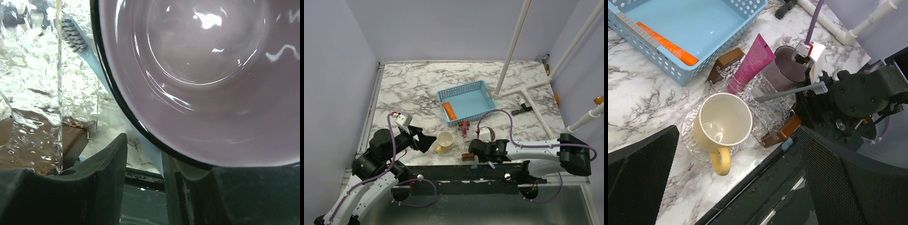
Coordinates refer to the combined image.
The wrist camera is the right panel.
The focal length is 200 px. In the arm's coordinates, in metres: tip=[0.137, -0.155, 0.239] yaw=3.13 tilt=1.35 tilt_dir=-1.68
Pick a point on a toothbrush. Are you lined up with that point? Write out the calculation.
Toothbrush: pixel (788, 92)
Going straight down, the gripper lands at: (689, 171)
Offset right in the picture ≈ 0.127 m
Offset up in the picture ≈ 0.115 m
Picture right, in the arm's axes = (cos(yaw), sin(yaw)) = (cos(3.13), sin(3.13)) = (-1.000, 0.012)
Picture up, in the arm's axes = (-sin(yaw), cos(yaw)) = (-0.012, -1.000)
Move = offset right × picture right + offset up × picture up = 0.127 × (-1.000, 0.012) + 0.115 × (-0.012, -1.000) = (-0.128, -0.113) m
New position = tip + move = (0.137, -0.155) + (-0.128, -0.113) = (0.009, -0.268) m
Length of the move = √((-0.128)² + (-0.113)²) = 0.171 m
Lined up (within 0.02 m)? 0.171 ≥ 0.02, so no
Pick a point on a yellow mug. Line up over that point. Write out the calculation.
Yellow mug: pixel (722, 123)
Going straight down, the gripper lands at: (689, 171)
Offset right in the picture ≈ 0.046 m
Offset up in the picture ≈ 0.086 m
Picture right, in the arm's axes = (cos(yaw), sin(yaw)) = (cos(3.13), sin(3.13)) = (-1.000, 0.012)
Picture up, in the arm's axes = (-sin(yaw), cos(yaw)) = (-0.012, -1.000)
Move = offset right × picture right + offset up × picture up = 0.046 × (-1.000, 0.012) + 0.086 × (-0.012, -1.000) = (-0.047, -0.085) m
New position = tip + move = (0.137, -0.155) + (-0.047, -0.085) = (0.090, -0.240) m
Length of the move = √((-0.047)² + (-0.085)²) = 0.097 m
Lined up to begin with (within 0.02 m)? 0.097 ≥ 0.02, so no
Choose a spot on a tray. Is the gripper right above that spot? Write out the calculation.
Tray: pixel (699, 16)
Going straight down, the gripper lands at: (689, 171)
Offset right in the picture ≈ -0.023 m (measured parallel to the ground, though from here the point appears right of the landing spot)
Offset up in the picture ≈ 0.353 m
Picture right, in the arm's axes = (cos(yaw), sin(yaw)) = (cos(3.13), sin(3.13)) = (-1.000, 0.012)
Picture up, in the arm's axes = (-sin(yaw), cos(yaw)) = (-0.012, -1.000)
Move = offset right × picture right + offset up × picture up = -0.023 × (-1.000, 0.012) + 0.353 × (-0.012, -1.000) = (0.019, -0.353) m
New position = tip + move = (0.137, -0.155) + (0.019, -0.353) = (0.156, -0.508) m
Length of the move = √(0.019² + (-0.353)²) = 0.354 m
Lined up (within 0.02 m)? 0.354 ≥ 0.02, so no
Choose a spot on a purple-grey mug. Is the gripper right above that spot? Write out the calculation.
Purple-grey mug: pixel (786, 69)
Going straight down, the gripper lands at: (689, 171)
Offset right in the picture ≈ 0.162 m
Offset up in the picture ≈ 0.204 m
Picture right, in the arm's axes = (cos(yaw), sin(yaw)) = (cos(3.13), sin(3.13)) = (-1.000, 0.012)
Picture up, in the arm's axes = (-sin(yaw), cos(yaw)) = (-0.012, -1.000)
Move = offset right × picture right + offset up × picture up = 0.162 × (-1.000, 0.012) + 0.204 × (-0.012, -1.000) = (-0.164, -0.202) m
New position = tip + move = (0.137, -0.155) + (-0.164, -0.202) = (-0.027, -0.357) m
Length of the move = √((-0.164)² + (-0.202)²) = 0.260 m
Lined up (within 0.02 m)? 0.260 ≥ 0.02, so no
